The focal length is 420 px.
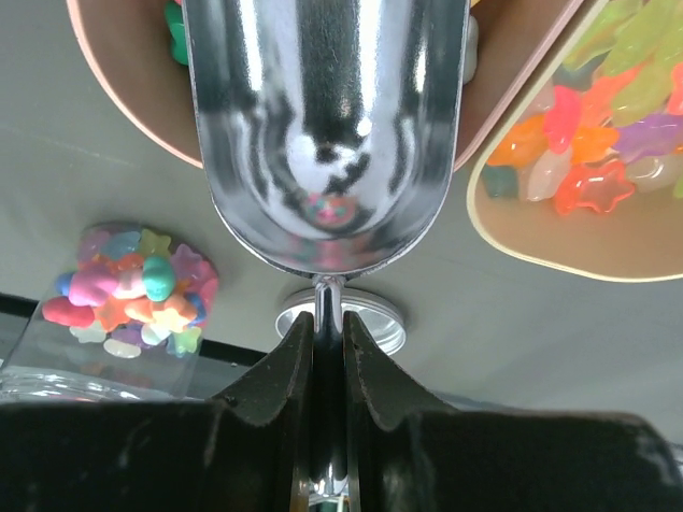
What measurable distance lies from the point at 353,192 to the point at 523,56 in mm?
49

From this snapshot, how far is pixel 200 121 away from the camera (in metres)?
0.099

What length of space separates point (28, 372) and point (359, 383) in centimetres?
17.1

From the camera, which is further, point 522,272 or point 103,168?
point 522,272

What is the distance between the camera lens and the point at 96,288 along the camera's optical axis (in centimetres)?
20.6

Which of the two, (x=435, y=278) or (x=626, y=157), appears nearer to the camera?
(x=626, y=157)

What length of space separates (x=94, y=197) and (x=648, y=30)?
0.232m

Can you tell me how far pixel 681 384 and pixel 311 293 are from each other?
0.305 metres

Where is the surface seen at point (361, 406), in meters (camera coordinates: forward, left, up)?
(0.074, -0.004, -0.026)

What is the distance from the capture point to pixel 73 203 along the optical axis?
218 millimetres

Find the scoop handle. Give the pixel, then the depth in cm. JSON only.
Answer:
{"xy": [330, 306], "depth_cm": 11.4}

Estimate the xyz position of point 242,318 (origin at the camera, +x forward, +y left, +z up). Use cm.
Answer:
(30.6, 7.2, -4.6)

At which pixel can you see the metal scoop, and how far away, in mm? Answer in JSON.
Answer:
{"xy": [325, 128], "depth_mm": 96}

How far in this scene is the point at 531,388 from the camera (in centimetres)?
36.4

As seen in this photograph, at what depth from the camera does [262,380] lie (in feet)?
0.282

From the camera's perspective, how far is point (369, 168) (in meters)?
0.100

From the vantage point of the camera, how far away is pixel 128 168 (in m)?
0.193

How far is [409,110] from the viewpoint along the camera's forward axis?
0.096 meters

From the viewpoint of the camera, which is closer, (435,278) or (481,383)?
(435,278)
